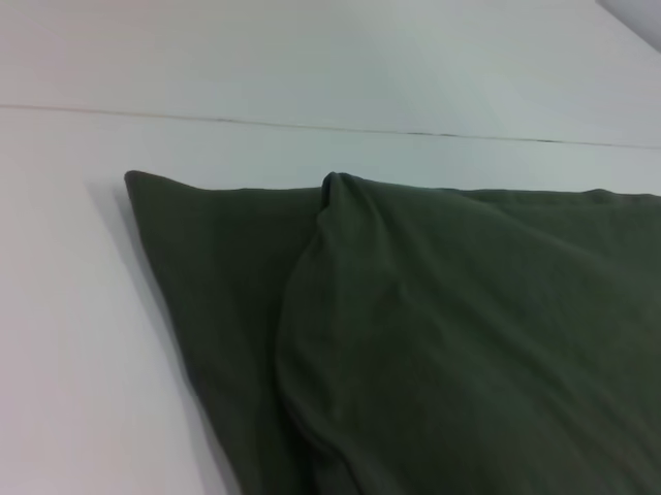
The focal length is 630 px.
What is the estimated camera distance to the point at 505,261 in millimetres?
356

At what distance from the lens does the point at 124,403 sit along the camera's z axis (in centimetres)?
22.0

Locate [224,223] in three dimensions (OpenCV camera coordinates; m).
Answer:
(-0.046, -0.013, 0.292)

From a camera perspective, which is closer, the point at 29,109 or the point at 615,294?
the point at 29,109

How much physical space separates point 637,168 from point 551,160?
113 millimetres

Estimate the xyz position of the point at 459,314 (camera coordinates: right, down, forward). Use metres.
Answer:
(0.066, 0.031, 0.309)

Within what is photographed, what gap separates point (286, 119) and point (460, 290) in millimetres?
156

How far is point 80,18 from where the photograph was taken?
0.385 metres

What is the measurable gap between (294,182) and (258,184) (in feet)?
0.076

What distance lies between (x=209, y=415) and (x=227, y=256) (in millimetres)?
77

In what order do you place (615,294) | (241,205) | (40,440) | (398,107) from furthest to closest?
(398,107), (615,294), (241,205), (40,440)

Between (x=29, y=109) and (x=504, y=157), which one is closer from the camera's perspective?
(x=29, y=109)

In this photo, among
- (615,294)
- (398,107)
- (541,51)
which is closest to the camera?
(615,294)

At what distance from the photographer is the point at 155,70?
375 millimetres

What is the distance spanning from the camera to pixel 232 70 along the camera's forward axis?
410 mm

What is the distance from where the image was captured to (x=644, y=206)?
1.575ft

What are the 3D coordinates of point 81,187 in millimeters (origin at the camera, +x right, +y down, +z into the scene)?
(-109, -29, 285)

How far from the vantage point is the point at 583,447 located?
282mm

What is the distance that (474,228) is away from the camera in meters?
0.349

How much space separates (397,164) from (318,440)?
220 mm

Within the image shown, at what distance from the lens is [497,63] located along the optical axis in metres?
0.615

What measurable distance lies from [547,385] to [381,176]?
0.157m

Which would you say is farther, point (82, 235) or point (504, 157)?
point (504, 157)
